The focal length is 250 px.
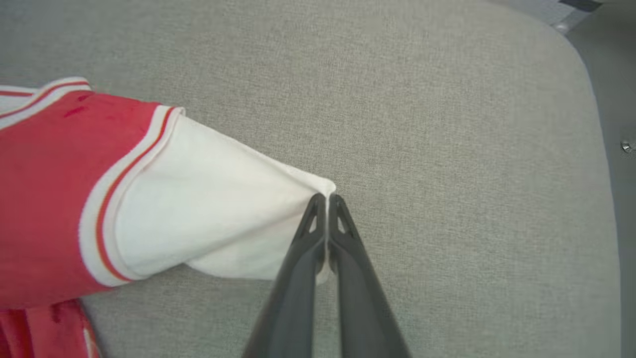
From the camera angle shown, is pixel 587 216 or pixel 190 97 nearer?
pixel 190 97

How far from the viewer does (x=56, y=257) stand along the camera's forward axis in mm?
104

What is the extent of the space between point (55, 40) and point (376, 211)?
289 mm

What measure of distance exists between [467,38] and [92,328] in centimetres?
38.3

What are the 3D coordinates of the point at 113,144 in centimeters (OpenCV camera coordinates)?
(-10.1, -1.7, 11.8)

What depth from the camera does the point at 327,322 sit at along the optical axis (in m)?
0.160

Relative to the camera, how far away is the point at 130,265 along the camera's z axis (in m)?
0.109

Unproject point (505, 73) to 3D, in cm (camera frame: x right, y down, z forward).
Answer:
(18.1, -10.2, 22.8)

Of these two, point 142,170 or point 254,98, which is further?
point 254,98

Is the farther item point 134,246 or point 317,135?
point 317,135

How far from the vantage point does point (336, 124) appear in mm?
190

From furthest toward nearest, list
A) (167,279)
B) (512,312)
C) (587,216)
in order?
(587,216)
(512,312)
(167,279)

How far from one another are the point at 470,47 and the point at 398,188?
0.166 m

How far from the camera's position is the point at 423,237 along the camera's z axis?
0.179 meters

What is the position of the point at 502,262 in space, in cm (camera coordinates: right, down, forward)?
(14.2, 6.4, 18.3)

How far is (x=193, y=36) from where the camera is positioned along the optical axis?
196mm

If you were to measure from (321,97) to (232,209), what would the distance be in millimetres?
123

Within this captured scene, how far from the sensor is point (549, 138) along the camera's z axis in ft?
0.716

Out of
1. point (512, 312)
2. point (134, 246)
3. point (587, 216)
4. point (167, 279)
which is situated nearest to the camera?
point (134, 246)

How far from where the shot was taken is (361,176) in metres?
0.183

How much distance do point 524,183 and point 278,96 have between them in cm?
21.7

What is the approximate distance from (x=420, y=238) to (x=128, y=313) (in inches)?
7.97

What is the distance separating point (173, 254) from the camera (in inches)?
4.31
